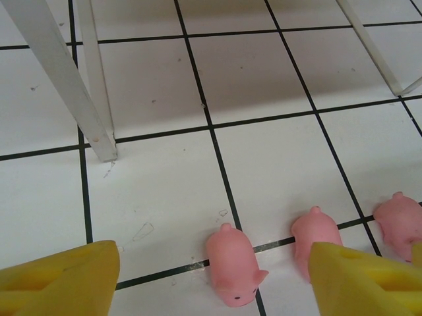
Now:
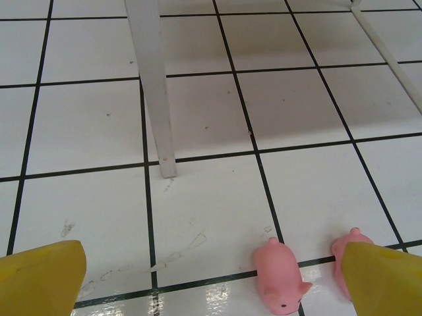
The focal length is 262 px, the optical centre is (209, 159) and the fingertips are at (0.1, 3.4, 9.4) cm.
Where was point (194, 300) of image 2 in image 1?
[140, 298]
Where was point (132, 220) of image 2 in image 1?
[66, 212]
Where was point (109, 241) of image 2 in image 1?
[38, 239]
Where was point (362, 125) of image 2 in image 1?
[327, 94]
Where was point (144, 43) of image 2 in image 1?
out of view
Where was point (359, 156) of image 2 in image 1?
[322, 128]
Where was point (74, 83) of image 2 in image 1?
out of view
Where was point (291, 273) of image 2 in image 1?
[246, 262]
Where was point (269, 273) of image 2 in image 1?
[222, 265]
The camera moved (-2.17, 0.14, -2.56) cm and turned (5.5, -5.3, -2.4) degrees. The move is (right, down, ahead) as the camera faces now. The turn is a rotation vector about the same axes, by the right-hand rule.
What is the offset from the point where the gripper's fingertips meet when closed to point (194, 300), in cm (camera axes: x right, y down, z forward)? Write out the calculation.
Match in image 1: (140, 298)
Lens distortion: small
Without the rotation = (140, 298) rotated by (-5.5, 5.3, 2.4) degrees = (156, 326)
Shift in x = 156 - 194 = -38 px
Pixels from centre = 156 - 209 = -53 px
Depth = (focal length * move right - pixels from centre * move ahead) / shift = (262 * (-2.17) - (-53) * (-2.56)) / (-38) = (-568.54 - 135.68) / (-38) = -704.22 / (-38) = 18.5 cm
Right of the camera = (x - centre x) * depth / focal length = (194 - 209) * 18.5 / 262 = -1.1 cm
Down from the camera = (y - centre y) * depth / focal length = (300 - 159) * 18.5 / 262 = 10.0 cm
Offset = (right, down, depth) - fingertips = (-1.1, 10.0, 18.5) - (0.1, 3.4, 9.4) = (-1.2, 6.6, 9.1) cm
Between the fingers? no
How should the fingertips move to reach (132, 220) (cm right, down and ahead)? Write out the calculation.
Match in image 1: (66, 212)
Lens distortion: small
Without the rotation = (66, 212) rotated by (-5.5, 5.3, 2.4) degrees = (91, 230)
Shift in x = 91 - 132 = -41 px
Pixels from centre = 91 - 209 = -118 px
Depth = (focal length * move right - pixels from centre * move ahead) / shift = (262 * (-2.17) - (-118) * (-2.56)) / (-41) = (-568.54 - 302.08) / (-41) = -870.62 / (-41) = 21.2 cm
Right of the camera = (x - centre x) * depth / focal length = (132 - 209) * 21.2 / 262 = -6.2 cm
Down from the camera = (y - centre y) * depth / focal length = (220 - 159) * 21.2 / 262 = 4.9 cm
Offset = (right, down, depth) - fingertips = (-6.2, 4.9, 21.2) - (0.1, 3.4, 9.4) = (-6.3, 1.5, 11.8) cm
Between the fingers? no
